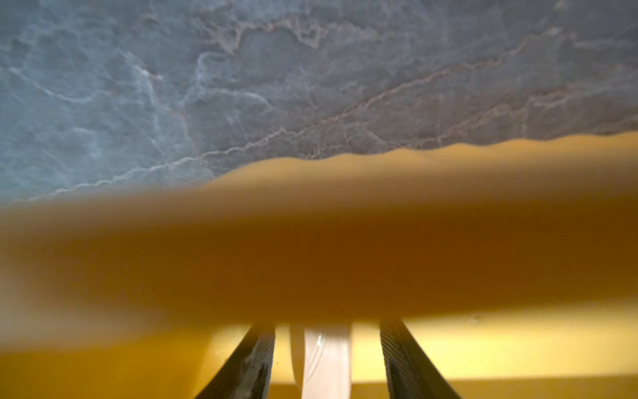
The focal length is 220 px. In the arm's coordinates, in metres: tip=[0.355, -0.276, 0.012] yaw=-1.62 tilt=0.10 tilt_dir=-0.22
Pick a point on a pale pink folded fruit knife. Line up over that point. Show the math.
Pale pink folded fruit knife: pixel (326, 362)
Spot straight below the gripper: (323, 324)
Error right in the picture ≈ 0.001 m
Error up in the picture ≈ -0.012 m
Picture right, in the arm's axes = (cos(yaw), sin(yaw)) = (cos(-1.62), sin(-1.62)) = (-0.049, -0.999)
Picture up, in the arm's axes = (-sin(yaw), cos(yaw)) = (0.999, -0.049)
Move = error right * picture right + error up * picture up = 0.001 * (-0.049, -0.999) + (-0.012) * (0.999, -0.049) = (-0.012, 0.000) m
New position = tip + move = (0.355, -0.276) + (-0.012, 0.000) = (0.343, -0.276) m
Length of the move = sqrt((-0.012)^2 + 0.000^2) = 0.012 m
Lined up before moving (within 0.02 m)? 0.012 < 0.02, so yes
